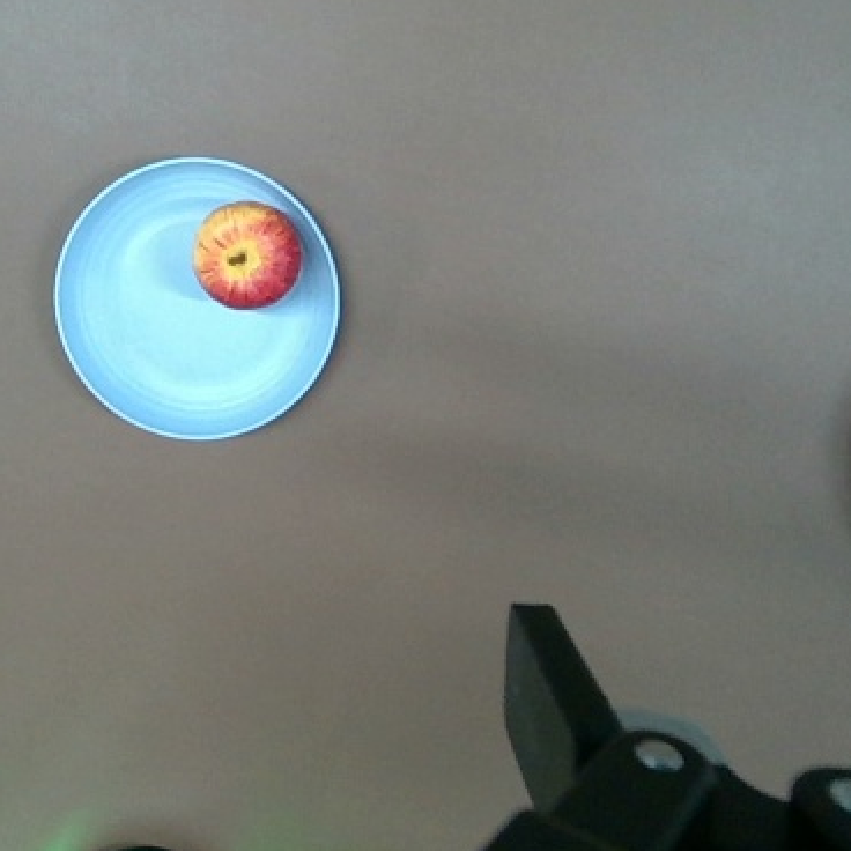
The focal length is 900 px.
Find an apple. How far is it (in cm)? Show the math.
Pixel: (250, 255)
Edges: (193, 255), (301, 255)
Apparent span = 301 − 193 = 108 px
Actual span ≈ 7.1 cm
Depth = focal length × actual span / apparent span = 900 × 7.1 / 108 = 59.2 cm
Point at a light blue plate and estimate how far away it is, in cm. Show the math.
Pixel: (179, 364)
Edges: (56, 298), (338, 298)
Apparent span = 338 − 56 = 282 px
Actual span ≈ 19.9 cm
Depth = focal length × actual span / apparent span = 900 × 19.9 / 282 = 63.5 cm
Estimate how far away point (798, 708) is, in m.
0.698
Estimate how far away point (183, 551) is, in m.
0.683
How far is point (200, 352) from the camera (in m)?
0.654
